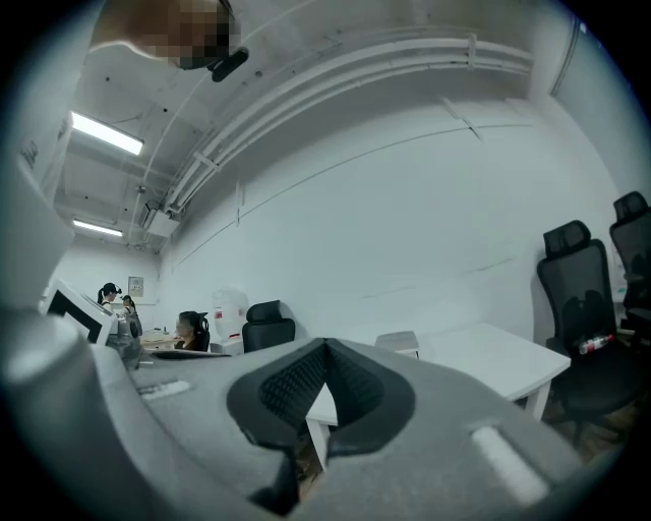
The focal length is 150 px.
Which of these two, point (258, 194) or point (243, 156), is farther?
point (243, 156)

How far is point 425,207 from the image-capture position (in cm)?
89.9

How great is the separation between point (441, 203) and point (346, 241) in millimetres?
720

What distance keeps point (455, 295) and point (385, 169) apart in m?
1.022

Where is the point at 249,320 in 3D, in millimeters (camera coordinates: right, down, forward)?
(-637, 495, 1141)

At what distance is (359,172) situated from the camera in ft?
3.749

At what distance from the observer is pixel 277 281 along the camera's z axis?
1253 mm

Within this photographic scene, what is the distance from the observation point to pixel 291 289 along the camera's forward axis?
118.2cm

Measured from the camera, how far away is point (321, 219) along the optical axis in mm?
1191

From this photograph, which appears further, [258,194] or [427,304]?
[258,194]

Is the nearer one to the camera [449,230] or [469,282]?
[469,282]

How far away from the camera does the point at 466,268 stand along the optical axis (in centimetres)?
74.1

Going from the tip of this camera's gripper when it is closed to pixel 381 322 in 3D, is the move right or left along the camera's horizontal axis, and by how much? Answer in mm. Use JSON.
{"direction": "right", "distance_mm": 348}

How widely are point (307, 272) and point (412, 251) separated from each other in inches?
29.36

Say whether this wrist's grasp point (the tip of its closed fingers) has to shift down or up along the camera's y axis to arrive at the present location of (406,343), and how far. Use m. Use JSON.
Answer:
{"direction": "down", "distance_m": 0.318}

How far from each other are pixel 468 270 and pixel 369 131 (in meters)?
1.431

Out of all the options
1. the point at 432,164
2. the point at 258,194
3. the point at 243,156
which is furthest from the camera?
the point at 243,156

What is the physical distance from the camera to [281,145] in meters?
1.654

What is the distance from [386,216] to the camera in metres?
0.998

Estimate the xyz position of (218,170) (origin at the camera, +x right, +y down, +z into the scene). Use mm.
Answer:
(-1354, -1115, 1517)

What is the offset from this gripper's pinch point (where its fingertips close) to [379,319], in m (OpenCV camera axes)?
(0.337, 0.316, 0.789)

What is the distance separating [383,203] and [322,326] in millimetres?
974

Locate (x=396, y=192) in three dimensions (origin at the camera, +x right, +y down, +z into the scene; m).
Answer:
(0.496, -0.482, 0.997)

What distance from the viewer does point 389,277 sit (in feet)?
3.029

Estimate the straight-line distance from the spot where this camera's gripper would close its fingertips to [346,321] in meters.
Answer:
0.948

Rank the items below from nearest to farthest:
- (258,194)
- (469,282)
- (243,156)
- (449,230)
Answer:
(469,282) → (449,230) → (258,194) → (243,156)

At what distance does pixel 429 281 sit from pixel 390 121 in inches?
59.05
